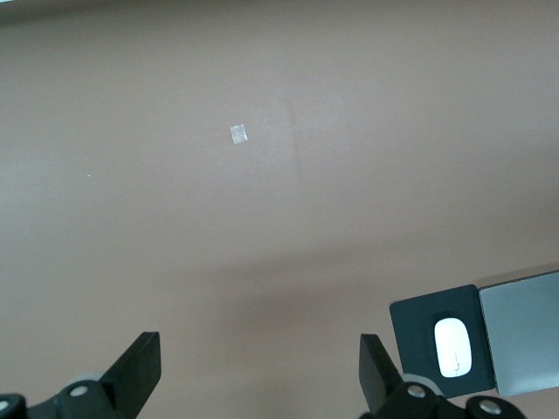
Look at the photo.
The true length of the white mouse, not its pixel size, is 0.112 m.
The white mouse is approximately 0.057 m in width.
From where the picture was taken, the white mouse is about 0.606 m away.
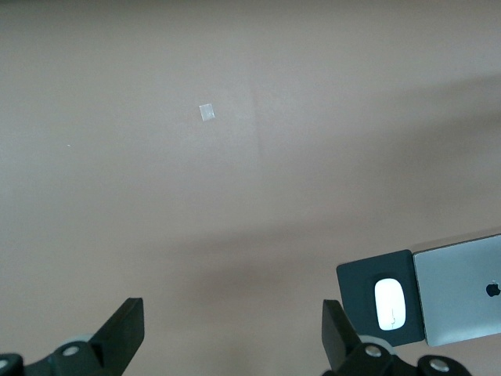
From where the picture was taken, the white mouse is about 0.627 m away.
